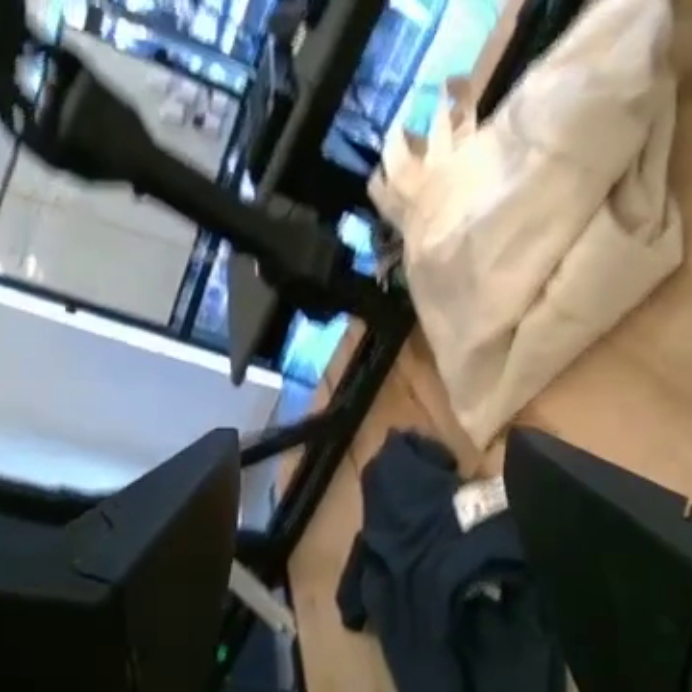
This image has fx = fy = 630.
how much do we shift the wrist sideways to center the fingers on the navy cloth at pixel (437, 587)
About 6.8cm to the right.
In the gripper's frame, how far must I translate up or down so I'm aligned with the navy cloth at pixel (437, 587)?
Shift 24.0cm down.
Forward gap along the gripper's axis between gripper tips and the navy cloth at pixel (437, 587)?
23.8cm ahead.
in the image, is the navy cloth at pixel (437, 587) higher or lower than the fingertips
In the image, the navy cloth at pixel (437, 587) appears lower than the fingertips.
